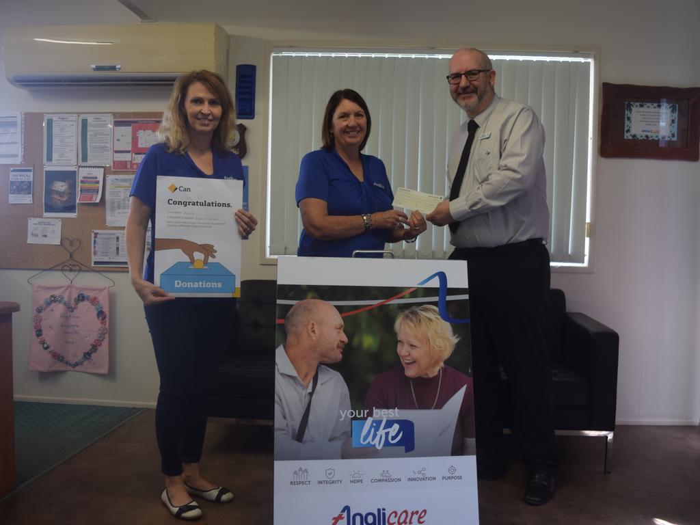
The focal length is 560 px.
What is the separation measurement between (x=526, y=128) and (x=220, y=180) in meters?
1.18

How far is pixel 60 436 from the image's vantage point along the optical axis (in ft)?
9.43

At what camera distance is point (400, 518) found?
60.8 inches

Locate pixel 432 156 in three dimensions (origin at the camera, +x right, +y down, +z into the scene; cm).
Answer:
(50, -64, 338)

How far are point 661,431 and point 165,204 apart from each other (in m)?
2.99

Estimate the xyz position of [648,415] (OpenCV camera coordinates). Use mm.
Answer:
(1786, 918, 3324)

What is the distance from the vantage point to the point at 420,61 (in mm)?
3357

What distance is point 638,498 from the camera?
90.3 inches

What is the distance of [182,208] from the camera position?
5.94 ft

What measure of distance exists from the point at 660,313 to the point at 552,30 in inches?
71.5

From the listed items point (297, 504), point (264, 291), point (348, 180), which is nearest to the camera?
point (297, 504)

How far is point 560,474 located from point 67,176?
10.6 ft

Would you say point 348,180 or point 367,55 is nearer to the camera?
point 348,180

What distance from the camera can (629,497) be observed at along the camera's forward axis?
7.56ft

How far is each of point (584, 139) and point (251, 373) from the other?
2355 millimetres

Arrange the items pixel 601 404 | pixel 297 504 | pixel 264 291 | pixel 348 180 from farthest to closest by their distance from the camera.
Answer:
pixel 264 291
pixel 601 404
pixel 348 180
pixel 297 504

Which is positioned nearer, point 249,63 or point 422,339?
point 422,339

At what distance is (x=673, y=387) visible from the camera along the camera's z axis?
10.9ft

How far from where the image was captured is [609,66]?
3.31 m

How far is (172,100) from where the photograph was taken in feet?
6.17

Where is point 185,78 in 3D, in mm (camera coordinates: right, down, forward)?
(-562, -628, 1900)

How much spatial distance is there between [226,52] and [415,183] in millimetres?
1389

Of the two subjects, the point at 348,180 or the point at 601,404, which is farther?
the point at 601,404
